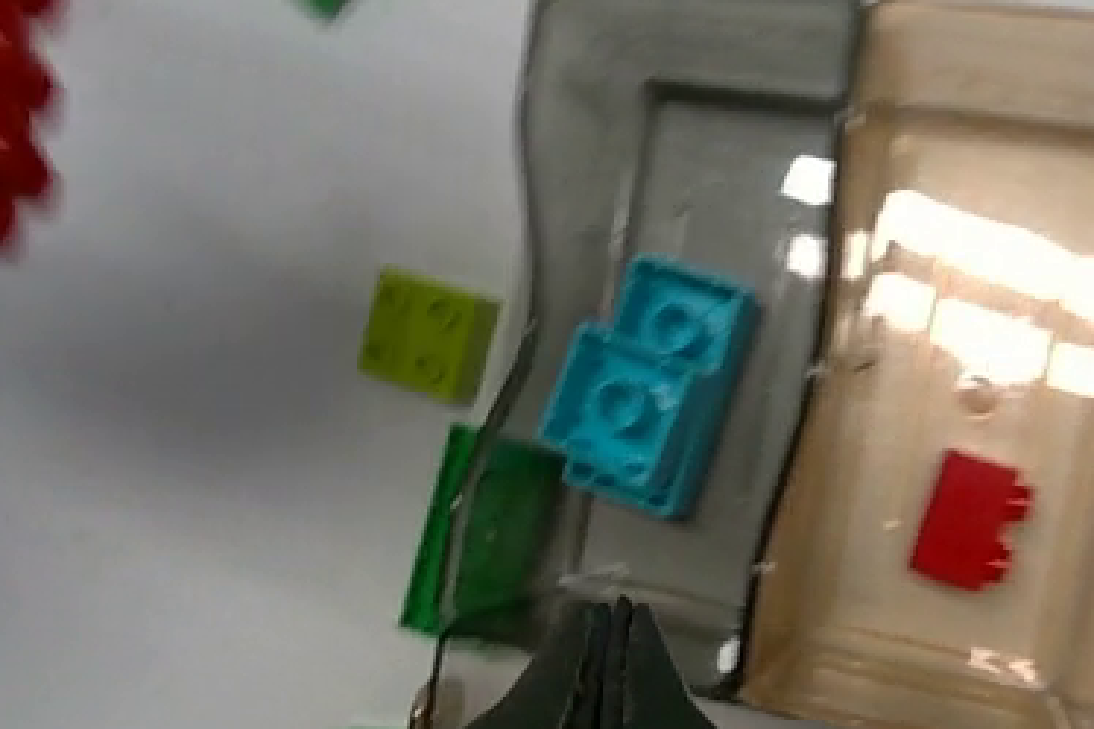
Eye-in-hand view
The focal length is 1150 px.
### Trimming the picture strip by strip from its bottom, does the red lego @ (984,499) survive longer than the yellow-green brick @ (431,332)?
No.

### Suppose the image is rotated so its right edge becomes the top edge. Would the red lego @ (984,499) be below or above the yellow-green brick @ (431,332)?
Above.

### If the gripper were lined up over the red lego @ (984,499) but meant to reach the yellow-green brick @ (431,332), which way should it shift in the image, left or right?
Left.

